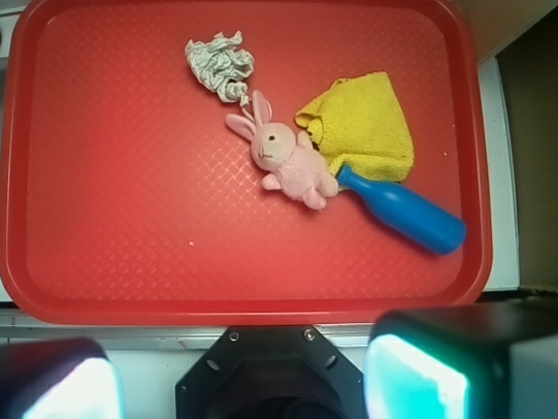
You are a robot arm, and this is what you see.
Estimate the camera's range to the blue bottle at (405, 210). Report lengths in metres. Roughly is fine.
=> 0.26m
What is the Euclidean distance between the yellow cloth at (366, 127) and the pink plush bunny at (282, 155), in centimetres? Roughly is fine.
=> 8cm
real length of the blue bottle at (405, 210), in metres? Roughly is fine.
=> 0.12m
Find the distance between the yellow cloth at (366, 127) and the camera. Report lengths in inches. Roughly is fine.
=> 11in
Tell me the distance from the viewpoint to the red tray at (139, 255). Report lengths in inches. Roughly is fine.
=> 11in
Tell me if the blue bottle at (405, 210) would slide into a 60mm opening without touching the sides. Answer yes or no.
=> yes
